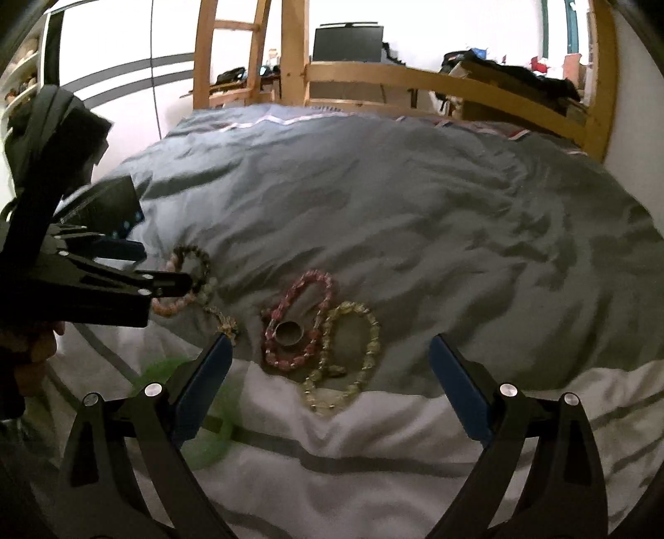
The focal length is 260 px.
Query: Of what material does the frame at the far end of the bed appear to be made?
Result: Light-coloured wood
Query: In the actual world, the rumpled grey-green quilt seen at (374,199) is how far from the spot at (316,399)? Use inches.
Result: 8.2
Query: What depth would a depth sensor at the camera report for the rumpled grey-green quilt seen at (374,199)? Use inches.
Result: 10.5
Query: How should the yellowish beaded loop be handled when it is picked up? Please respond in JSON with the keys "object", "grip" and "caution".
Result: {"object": "yellowish beaded loop", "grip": "pinch a short section of beads gently between the jaws", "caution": "lift slowly and avoid pulling hard, as the string may snap or catch on the neighbouring loop"}
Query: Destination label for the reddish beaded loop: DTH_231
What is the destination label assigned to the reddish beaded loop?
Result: DTH_231
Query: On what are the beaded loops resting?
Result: The beaded loops are resting on a rumpled grey bed covering.
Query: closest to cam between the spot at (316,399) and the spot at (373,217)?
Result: spot at (316,399)
